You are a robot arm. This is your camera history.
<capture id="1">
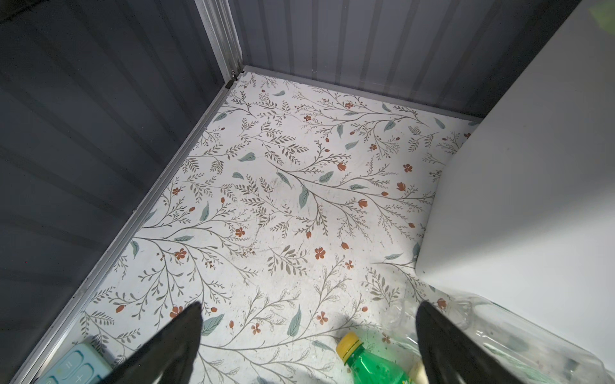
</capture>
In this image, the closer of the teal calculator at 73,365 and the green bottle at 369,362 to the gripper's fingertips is the green bottle.
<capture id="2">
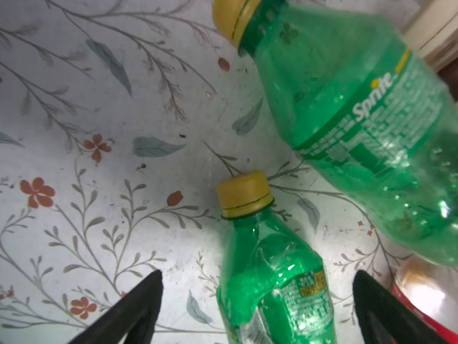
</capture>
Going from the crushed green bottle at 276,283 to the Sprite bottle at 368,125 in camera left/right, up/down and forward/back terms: 0.03 m right, 0.07 m up and 0.03 m back.
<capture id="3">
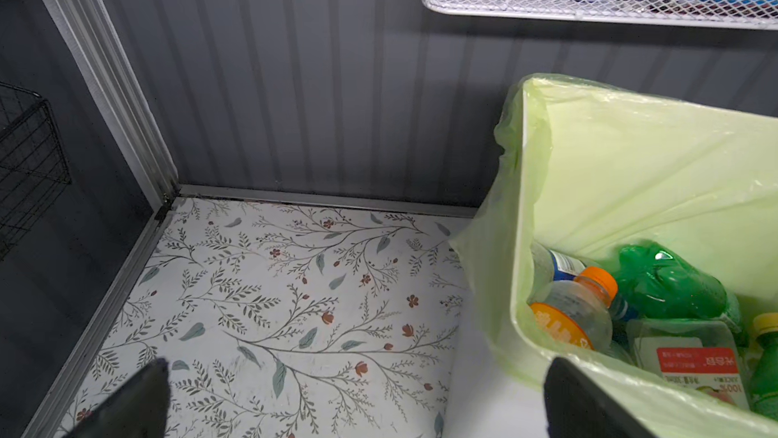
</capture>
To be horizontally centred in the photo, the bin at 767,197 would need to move left.
